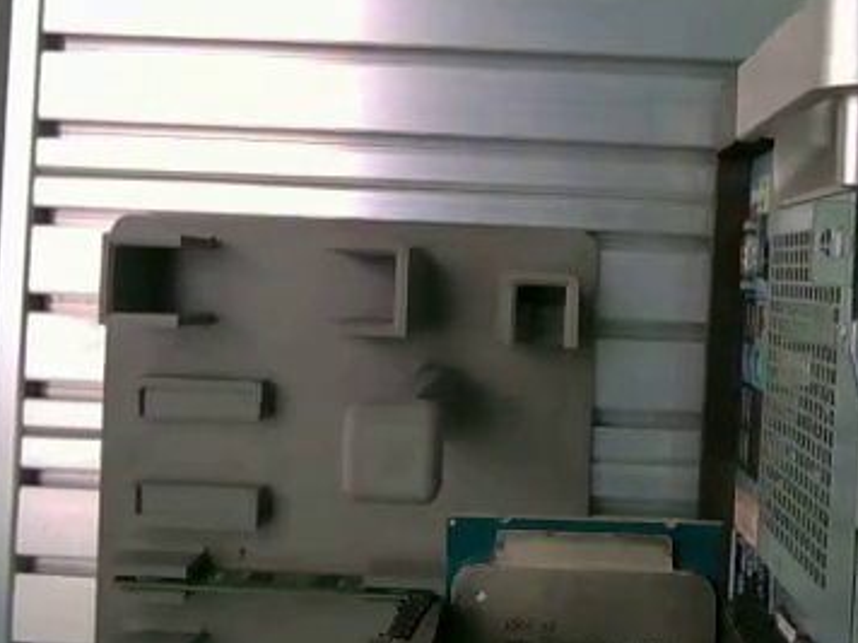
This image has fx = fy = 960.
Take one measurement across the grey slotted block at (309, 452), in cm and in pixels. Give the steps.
True size ≈ 21.5 cm
Endpoints: (105, 447), (590, 459)
Size in the image = √((590 - 105)² + (459 - 447)²) = 485 px
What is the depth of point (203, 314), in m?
0.423
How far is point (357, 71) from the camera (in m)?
0.431
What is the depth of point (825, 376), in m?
0.295
